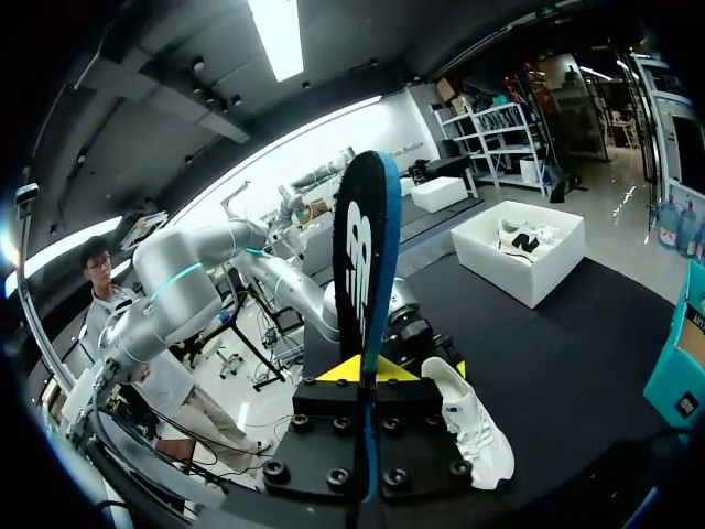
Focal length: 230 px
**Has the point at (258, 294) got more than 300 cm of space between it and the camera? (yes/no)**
No

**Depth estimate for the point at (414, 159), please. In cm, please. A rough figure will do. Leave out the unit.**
440

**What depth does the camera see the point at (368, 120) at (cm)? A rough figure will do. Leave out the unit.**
405

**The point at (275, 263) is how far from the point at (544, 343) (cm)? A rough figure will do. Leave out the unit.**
73

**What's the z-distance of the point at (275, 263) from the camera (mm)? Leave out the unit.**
628

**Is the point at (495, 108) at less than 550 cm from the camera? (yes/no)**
Yes

